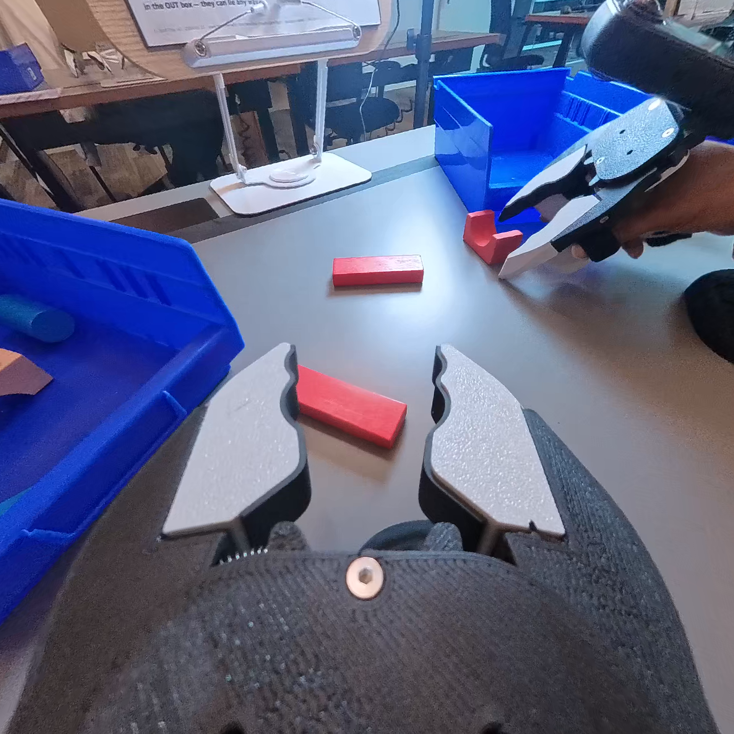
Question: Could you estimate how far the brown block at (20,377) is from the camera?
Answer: 0.223 m.

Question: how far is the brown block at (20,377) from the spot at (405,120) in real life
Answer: 3.702 m.

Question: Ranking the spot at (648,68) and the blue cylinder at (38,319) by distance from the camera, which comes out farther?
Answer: The blue cylinder at (38,319).

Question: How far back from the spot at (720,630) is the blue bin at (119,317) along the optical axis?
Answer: 0.125 m.

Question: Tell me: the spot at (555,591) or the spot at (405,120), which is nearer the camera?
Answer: The spot at (555,591).

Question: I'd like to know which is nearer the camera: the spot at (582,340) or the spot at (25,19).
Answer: The spot at (582,340).

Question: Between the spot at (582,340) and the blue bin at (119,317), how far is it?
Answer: 0.391 m.

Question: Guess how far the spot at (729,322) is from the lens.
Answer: 0.236 m.

